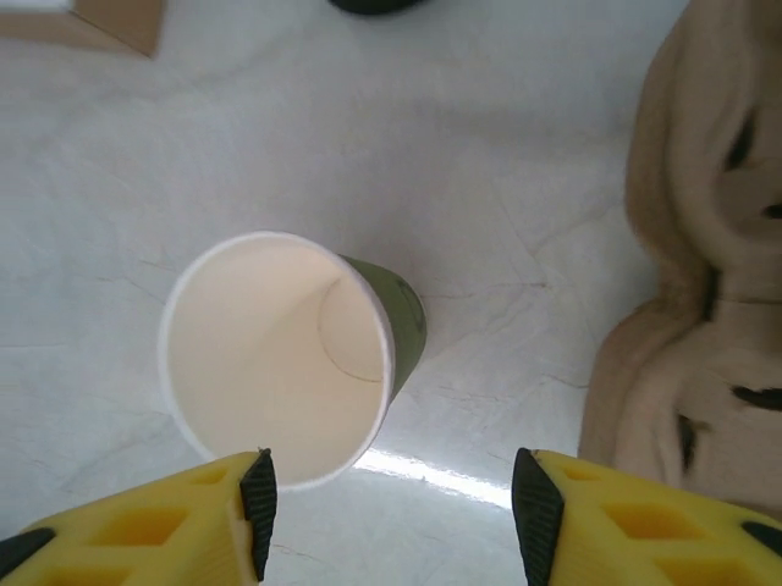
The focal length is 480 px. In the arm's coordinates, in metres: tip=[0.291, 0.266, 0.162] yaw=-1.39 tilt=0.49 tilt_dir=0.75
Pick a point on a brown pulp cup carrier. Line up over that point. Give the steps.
Brown pulp cup carrier: pixel (686, 338)
Going straight down, the gripper lands at: (478, 347)
Error right in the picture ≈ 0.066 m
Error up in the picture ≈ 0.020 m
Picture right, in the arm's axes = (cos(yaw), sin(yaw)) = (cos(-1.39), sin(-1.39)) = (0.180, -0.984)
Picture up, in the arm's axes = (-sin(yaw), cos(yaw)) = (0.984, 0.180)
Move = error right · picture right + error up · picture up = 0.066 · (0.180, -0.984) + 0.020 · (0.984, 0.180) = (0.032, -0.061) m
New position = tip + move = (0.291, 0.266) + (0.032, -0.061) = (0.323, 0.205) m
Length of the move = √(0.032² + (-0.061)²) = 0.069 m
Lined up before the move (within 0.02 m)? 0.069 ≥ 0.02, so no
